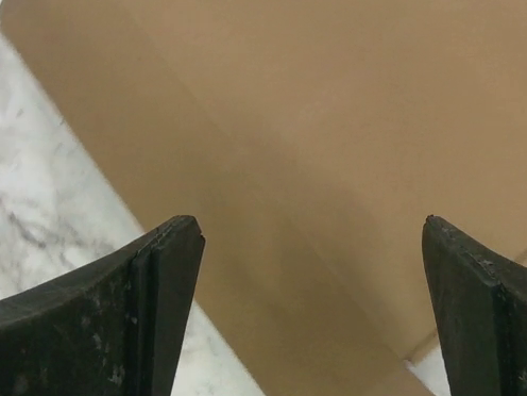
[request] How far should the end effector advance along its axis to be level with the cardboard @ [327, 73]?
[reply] The cardboard @ [327, 73] is 9.2 centimeters ahead.
